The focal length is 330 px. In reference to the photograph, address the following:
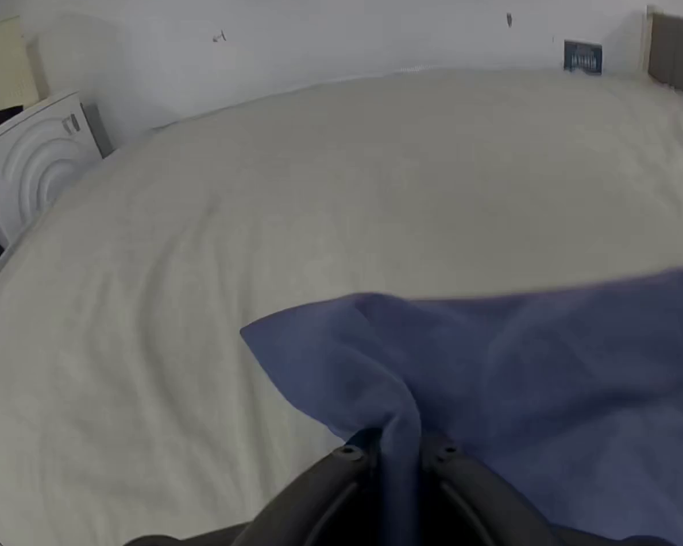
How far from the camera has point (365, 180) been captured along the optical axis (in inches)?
11.03

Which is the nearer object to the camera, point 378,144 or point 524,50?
point 378,144

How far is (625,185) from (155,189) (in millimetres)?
563

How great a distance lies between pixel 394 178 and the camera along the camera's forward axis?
272 mm

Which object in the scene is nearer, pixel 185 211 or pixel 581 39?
pixel 185 211

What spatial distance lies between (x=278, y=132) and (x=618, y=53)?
52.11 inches

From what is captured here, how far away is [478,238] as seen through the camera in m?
0.195

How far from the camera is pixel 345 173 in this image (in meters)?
0.299

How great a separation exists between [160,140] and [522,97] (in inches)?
35.15

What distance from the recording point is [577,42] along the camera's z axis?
0.774m

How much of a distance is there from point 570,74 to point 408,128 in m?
0.725

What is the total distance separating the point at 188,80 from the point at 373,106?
0.926 meters

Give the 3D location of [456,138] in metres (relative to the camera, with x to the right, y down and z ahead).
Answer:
(0.121, -0.150, 0.322)

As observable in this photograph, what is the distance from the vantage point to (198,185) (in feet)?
1.226

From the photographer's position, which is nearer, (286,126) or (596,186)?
(596,186)

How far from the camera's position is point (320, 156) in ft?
1.131

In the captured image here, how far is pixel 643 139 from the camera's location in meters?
0.273

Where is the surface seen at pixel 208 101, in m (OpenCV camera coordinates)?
(-0.512, -0.629, 1.059)

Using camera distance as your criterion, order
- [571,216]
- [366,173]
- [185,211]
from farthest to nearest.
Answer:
[185,211] → [366,173] → [571,216]

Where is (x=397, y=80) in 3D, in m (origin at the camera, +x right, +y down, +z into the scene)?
(0.120, -0.475, 0.708)

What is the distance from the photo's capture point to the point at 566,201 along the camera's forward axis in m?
0.207

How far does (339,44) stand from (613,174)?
0.999m

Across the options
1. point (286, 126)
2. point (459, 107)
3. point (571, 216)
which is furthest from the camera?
point (286, 126)
